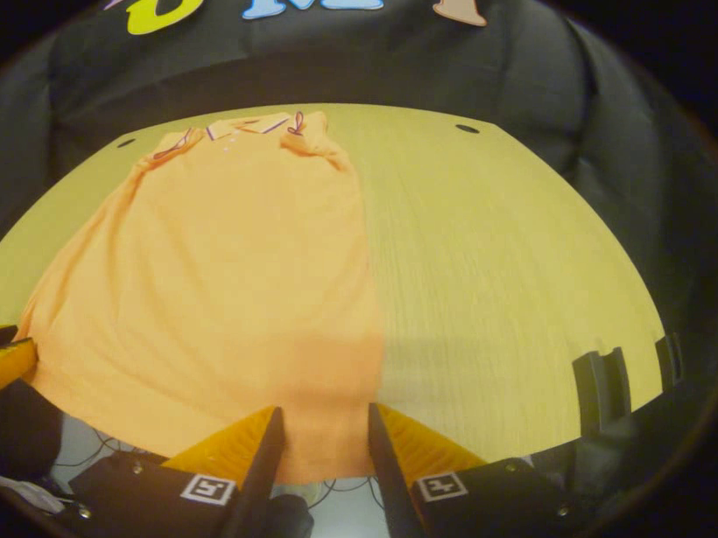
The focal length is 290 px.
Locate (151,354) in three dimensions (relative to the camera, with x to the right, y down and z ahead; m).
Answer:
(-0.141, 0.065, 0.143)

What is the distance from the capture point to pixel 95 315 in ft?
0.497

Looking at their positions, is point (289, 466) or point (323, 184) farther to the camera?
point (323, 184)

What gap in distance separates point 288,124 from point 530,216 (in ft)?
1.383

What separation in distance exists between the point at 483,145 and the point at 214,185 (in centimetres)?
47.1

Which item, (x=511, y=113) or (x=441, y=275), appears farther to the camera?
(x=511, y=113)

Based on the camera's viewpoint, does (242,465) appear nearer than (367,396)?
Yes

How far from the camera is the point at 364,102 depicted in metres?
0.599

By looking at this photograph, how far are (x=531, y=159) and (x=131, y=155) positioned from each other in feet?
2.658

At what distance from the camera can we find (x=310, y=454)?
120mm

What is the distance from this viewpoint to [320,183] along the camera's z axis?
29.3 centimetres

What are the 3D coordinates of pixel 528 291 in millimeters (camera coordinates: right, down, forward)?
(149, 19, 213)

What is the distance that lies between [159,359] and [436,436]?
17.5cm

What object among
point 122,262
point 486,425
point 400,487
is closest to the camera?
point 400,487

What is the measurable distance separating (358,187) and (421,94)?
527 mm

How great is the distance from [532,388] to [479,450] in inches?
2.51

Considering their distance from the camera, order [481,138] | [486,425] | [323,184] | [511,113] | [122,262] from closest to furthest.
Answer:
[486,425] → [122,262] → [323,184] → [481,138] → [511,113]

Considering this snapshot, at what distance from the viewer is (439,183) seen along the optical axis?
0.318 m

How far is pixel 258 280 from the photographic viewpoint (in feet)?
0.648

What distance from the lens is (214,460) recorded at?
2.78 inches

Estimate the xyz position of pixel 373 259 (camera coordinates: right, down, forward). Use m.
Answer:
(0.012, -0.009, 0.220)

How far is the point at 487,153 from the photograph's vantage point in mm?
424

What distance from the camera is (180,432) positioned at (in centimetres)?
11.3
